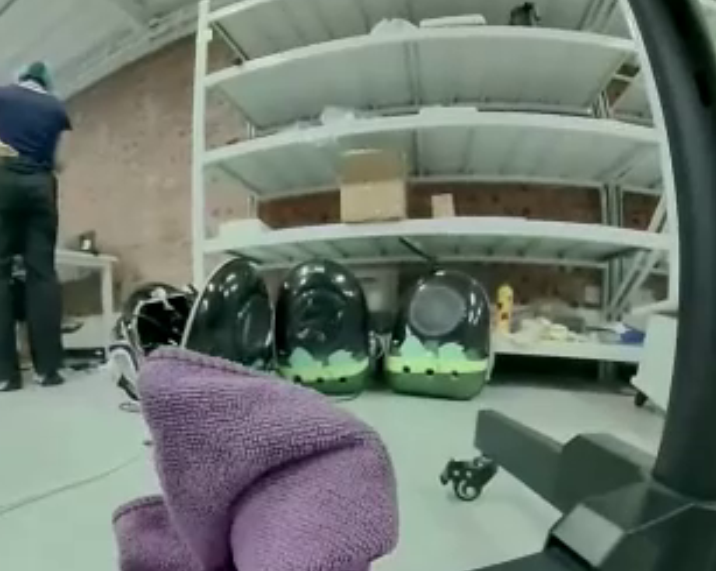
From this vantage point, how far off is the spot at pixel column 141, row 213?
=> 7.9 ft.
Less than 5.2 ft between the lens and the spot at pixel column 409, row 304? Reply YES or NO.
=> YES.
Estimate the real-world distance between the spot at pixel column 110, row 150 and the spot at pixel column 409, row 304.
=> 9.2 ft.
What's the distance between the spot at pixel column 194, row 173 and the spot at pixel column 288, row 423?
=> 5.8 ft.
I want to know how far the spot at pixel column 194, row 173 is from the camera.
=> 5.2 ft.
What's the camera depth reading for the spot at pixel column 579, row 185?
=> 6.3 ft.
Please compute the straight-line distance between the spot at pixel column 579, row 185 and the spot at pixel column 462, row 129.
=> 2.9 ft.
what depth is the spot at pixel column 110, row 150 at
=> 8.3 ft.
